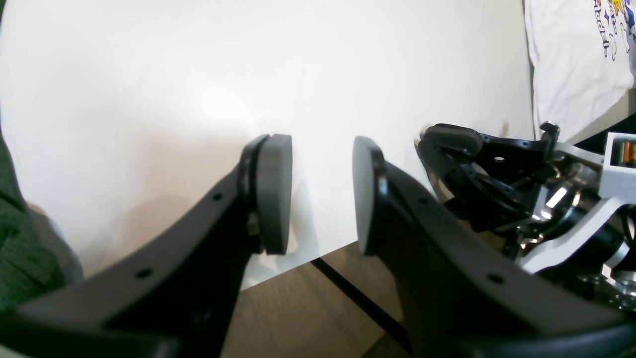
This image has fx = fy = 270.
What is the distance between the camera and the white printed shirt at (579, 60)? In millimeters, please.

349

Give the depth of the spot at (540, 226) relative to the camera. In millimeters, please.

197

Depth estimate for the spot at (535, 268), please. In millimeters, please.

193

